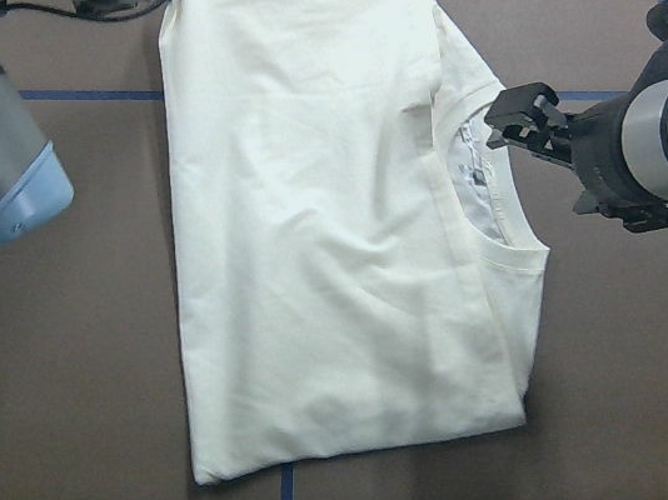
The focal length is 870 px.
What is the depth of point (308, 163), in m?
0.861
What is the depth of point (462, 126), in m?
0.882
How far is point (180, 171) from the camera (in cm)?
83.2
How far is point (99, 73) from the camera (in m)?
0.902
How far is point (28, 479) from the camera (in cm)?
76.3
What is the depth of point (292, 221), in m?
0.826
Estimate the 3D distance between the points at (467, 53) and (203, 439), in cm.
46.8
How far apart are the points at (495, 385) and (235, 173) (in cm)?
31.4
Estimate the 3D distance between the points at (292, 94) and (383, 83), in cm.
9.4
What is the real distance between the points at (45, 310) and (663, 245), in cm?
59.5
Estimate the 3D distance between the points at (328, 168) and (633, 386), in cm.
34.8
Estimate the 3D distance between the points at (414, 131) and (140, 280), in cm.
30.2
